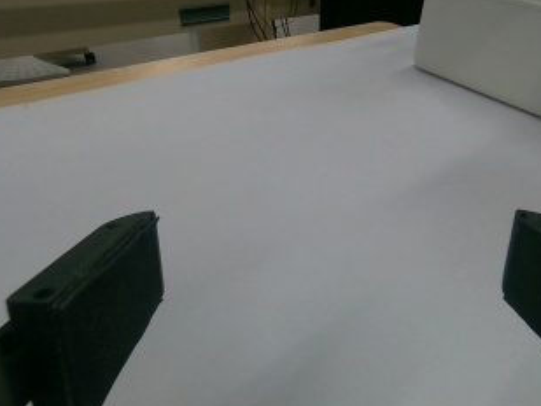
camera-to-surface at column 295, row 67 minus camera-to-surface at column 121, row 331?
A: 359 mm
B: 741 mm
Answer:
A
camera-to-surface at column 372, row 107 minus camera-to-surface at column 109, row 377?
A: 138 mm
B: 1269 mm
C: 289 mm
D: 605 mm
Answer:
C
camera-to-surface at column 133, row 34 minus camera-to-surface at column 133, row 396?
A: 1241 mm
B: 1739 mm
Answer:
A
